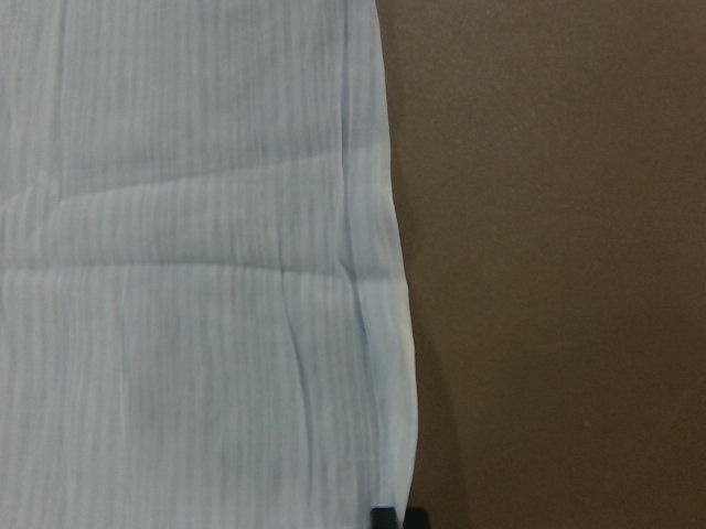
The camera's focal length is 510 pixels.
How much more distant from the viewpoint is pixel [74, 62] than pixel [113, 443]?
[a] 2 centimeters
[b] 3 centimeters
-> b
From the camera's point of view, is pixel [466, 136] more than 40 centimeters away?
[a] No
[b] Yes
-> a
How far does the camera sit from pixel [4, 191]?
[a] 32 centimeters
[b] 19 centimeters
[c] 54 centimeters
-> b
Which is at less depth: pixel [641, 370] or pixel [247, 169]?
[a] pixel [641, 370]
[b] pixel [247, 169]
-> a
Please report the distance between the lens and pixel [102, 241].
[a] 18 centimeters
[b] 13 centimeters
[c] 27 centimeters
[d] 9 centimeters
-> a
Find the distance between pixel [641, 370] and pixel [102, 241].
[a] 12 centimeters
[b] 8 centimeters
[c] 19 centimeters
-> c
